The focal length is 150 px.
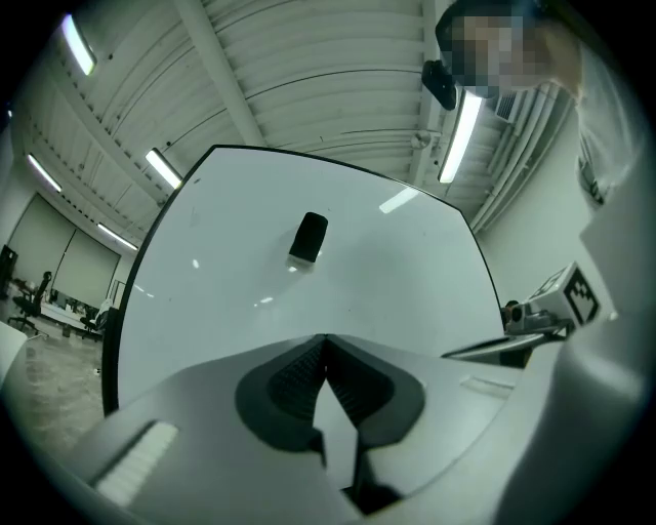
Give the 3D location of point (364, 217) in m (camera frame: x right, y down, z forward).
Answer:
(0.097, -0.112, 0.388)

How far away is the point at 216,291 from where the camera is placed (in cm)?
22.1

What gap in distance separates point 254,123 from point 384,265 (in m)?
1.487

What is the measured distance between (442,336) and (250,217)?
1.697 feet

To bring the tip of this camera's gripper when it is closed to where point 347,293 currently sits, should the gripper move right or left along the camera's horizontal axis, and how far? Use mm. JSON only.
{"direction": "right", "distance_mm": 32}

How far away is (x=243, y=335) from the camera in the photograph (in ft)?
0.683

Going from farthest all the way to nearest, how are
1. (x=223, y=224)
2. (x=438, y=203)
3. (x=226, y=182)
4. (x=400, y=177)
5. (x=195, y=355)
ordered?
(x=400, y=177)
(x=438, y=203)
(x=226, y=182)
(x=223, y=224)
(x=195, y=355)

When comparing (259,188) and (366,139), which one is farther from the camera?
(366,139)

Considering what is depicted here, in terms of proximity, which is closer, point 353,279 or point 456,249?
point 353,279

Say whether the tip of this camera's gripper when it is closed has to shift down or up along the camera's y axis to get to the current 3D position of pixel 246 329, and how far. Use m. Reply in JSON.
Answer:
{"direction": "down", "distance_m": 0.054}

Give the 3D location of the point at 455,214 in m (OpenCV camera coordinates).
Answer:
(0.573, -0.205, 0.558)

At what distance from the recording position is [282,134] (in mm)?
1108

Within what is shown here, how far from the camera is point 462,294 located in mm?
375

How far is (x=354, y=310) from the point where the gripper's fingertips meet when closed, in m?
0.180

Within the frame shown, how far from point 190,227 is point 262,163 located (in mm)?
257

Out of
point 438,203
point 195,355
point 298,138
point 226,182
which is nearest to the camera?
point 195,355

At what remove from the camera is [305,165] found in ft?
1.356

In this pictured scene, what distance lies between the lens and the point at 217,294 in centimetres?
22.0

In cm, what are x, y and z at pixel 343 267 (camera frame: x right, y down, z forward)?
(3.5, 1.3, 31.2)

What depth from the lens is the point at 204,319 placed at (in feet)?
0.647

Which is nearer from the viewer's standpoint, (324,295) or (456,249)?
(324,295)

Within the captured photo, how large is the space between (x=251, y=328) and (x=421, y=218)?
1.827 feet

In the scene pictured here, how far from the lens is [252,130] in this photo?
967 millimetres

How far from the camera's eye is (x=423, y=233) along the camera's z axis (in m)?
0.432

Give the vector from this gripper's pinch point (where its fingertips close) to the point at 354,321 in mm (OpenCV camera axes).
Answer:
(42, 58, 161)

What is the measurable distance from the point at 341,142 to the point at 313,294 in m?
1.462

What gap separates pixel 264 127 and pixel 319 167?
3.826 ft
